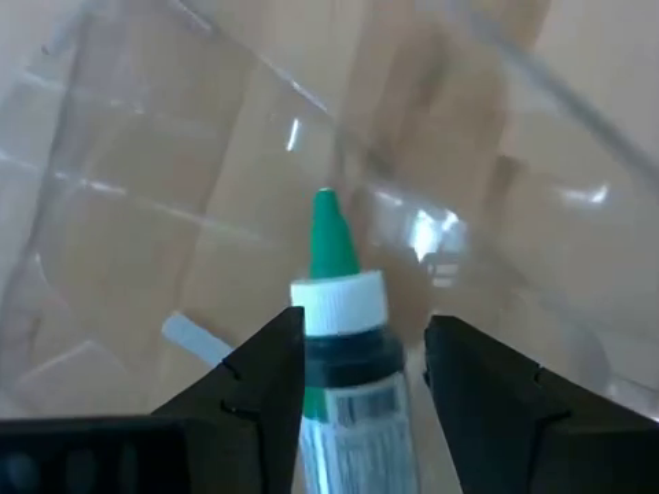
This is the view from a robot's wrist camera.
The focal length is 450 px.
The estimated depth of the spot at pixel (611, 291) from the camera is 156 mm.
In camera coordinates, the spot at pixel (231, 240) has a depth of 151 mm.
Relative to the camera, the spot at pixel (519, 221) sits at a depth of 154 mm.
